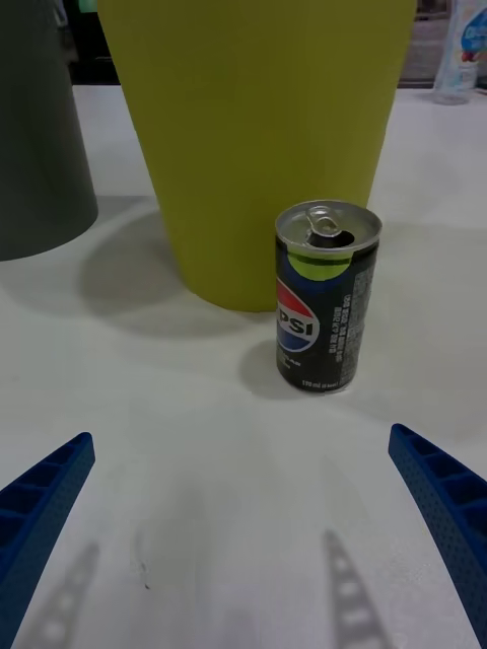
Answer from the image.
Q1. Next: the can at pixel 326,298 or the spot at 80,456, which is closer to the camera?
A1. Looks like the spot at 80,456.

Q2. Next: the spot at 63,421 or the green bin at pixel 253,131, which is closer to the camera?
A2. Looks like the green bin at pixel 253,131.

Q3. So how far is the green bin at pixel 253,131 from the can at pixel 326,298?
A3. ~9.8 centimeters

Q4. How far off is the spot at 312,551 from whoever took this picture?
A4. I'd estimate 17.9 centimeters.

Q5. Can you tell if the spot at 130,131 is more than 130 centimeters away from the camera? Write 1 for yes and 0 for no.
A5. 0

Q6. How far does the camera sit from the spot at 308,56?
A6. 18.6 centimeters.

